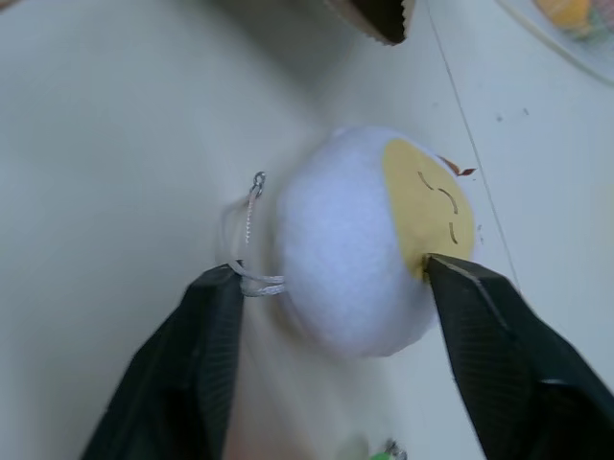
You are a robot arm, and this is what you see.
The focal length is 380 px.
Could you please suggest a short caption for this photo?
Gripper reaching for a plush toy
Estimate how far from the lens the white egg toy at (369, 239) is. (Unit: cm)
about 10 centimetres
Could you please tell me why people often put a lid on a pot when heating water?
A lid keeps heat and steam in, so the water boils faster and uses less energy.
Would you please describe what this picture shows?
Two dark gripper fingers are positioned around a round white plush toy with a yellow smiling face and a string loop, on a pale surface with a few other items partly visible at the edges.
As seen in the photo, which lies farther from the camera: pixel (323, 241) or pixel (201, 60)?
pixel (201, 60)
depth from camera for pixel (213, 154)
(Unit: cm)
about 13 centimetres
